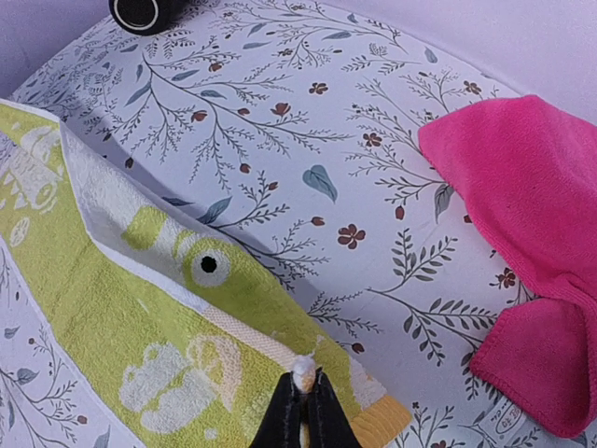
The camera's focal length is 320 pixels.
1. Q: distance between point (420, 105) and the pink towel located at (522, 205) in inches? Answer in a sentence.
As the crow flies, point (420, 105) to the pink towel located at (522, 205) is 4.9 inches.
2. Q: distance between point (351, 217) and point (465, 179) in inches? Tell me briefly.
As the crow flies, point (351, 217) to point (465, 179) is 3.1 inches.
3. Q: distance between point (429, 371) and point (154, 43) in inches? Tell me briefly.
As the crow flies, point (429, 371) to point (154, 43) is 17.9 inches.
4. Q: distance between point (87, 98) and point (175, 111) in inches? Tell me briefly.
As the crow flies, point (87, 98) to point (175, 111) is 6.2 inches.
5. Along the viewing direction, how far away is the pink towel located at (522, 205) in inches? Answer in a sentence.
The scene depth at the pink towel located at (522, 205) is 6.3 inches.
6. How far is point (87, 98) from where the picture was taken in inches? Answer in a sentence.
Relative to the camera, point (87, 98) sits at a depth of 12.1 inches.
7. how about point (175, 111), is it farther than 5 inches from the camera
Yes.
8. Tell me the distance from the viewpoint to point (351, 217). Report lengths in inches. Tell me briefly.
From the lens, point (351, 217) is about 8.0 inches away.
